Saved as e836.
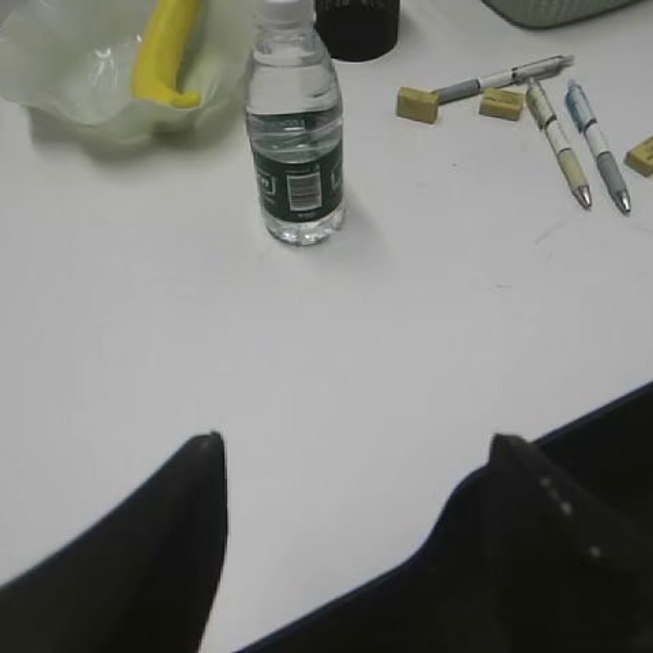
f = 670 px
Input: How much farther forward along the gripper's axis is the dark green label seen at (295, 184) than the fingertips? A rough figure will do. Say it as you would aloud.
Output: twelve inches
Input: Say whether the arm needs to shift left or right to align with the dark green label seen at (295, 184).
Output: left
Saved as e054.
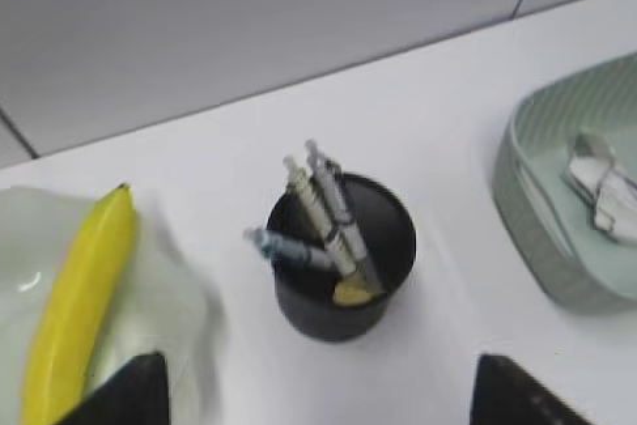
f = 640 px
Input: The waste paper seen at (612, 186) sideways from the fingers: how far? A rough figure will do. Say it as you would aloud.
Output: right by eight inches
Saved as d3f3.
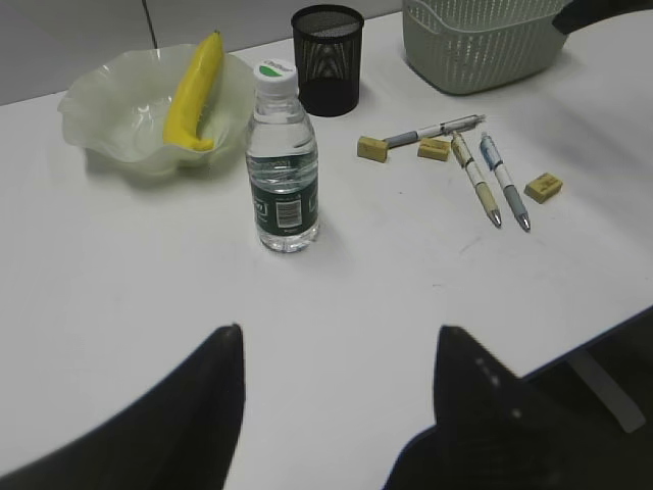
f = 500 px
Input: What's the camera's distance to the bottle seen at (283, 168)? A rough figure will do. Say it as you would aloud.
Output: fifteen inches
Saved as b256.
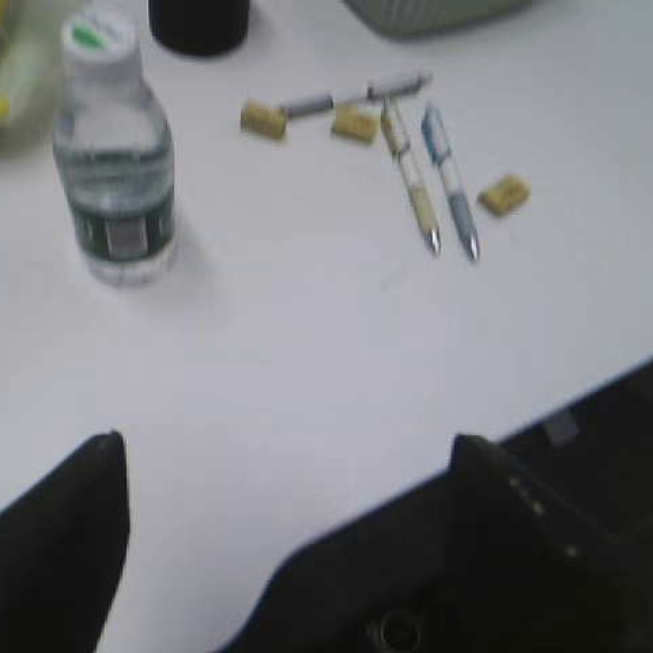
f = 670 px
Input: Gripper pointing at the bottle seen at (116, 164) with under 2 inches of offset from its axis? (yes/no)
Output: no
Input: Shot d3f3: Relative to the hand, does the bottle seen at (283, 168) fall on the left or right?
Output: left
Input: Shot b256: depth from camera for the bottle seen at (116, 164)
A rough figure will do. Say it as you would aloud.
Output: twelve inches
